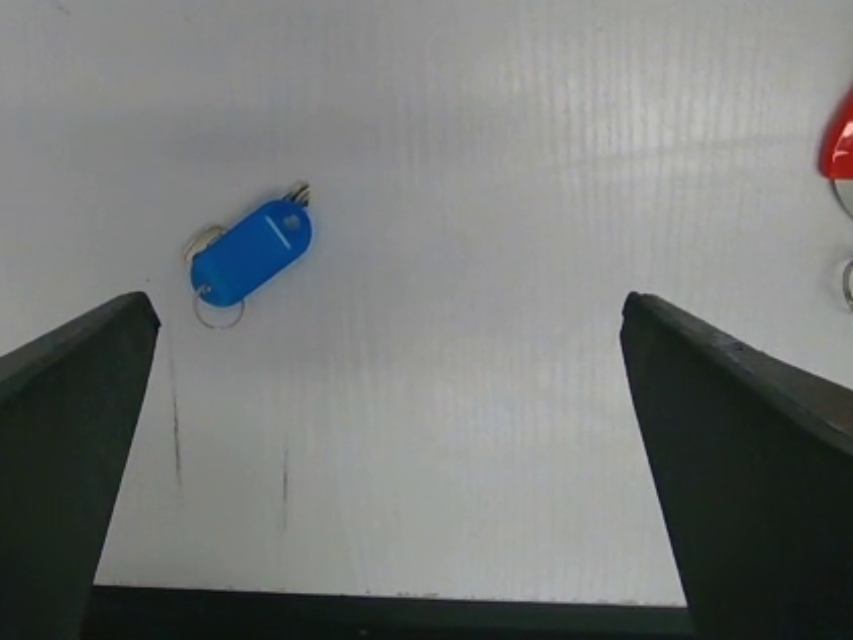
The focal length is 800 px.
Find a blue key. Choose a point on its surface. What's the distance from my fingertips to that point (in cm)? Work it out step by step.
Where the fingertips would meet: pixel (384, 308), depth ≈ 14.9 cm
Blue key: pixel (274, 233), depth ≈ 27.6 cm
Forward = object depth − fingertip depth = 27.6 − 14.9 = 12.7 cm
Right of the fingertips ≈ -3.9 cm
Down from the fingertips ≈ -1.1 cm
Distance = √(forward² + right² + down²) = √(12.7² + (-3.9)² + (-1.1)²) = 13.3 cm
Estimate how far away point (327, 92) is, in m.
0.27
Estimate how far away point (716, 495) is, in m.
0.11
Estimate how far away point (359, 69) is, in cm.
27.1
